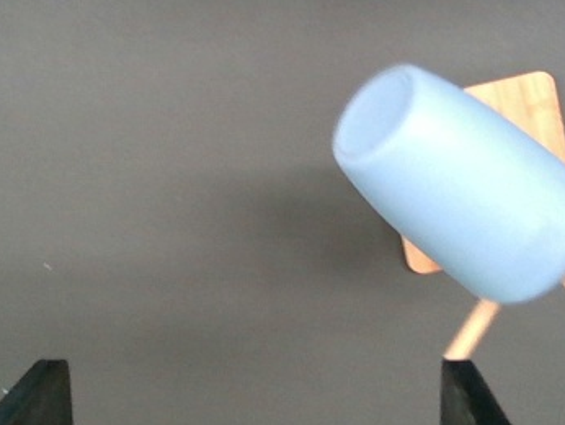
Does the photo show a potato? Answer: nope
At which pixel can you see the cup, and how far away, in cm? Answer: 464,185, 25.9 cm
